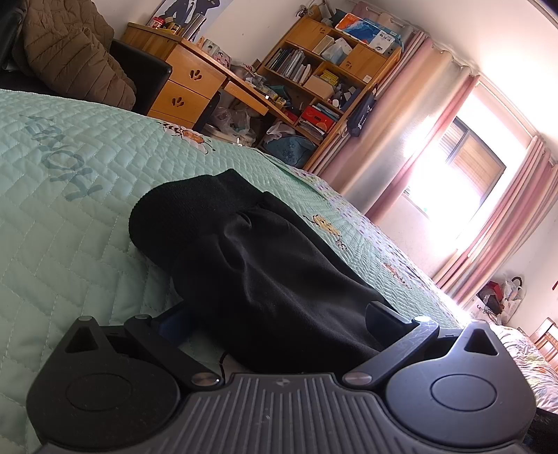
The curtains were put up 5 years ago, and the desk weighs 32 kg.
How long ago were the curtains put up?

5 years ago

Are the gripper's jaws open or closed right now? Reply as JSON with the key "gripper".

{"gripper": "open"}

what is distance of the full wooden bookshelf located at [324, 80] to the camera
I need it in feet. Leave out the unit.

6.5

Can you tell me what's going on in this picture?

A black gripper is positioned at a piece of black fabric lying on a pale green quilted bedspread, in a bedroom with a wooden desk, shelves and a curtained window.

At what distance from the camera does the point at [462, 152] appear? I need it in feet. Leave out the unit.

8.5

Please determine how far apart the full wooden bookshelf located at [324, 80] and the mint green quilted bedspread located at [70, 217] are. I need it in feet. Leave out the unit.

7.9

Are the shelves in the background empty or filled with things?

The shelves are filled with books and other items.

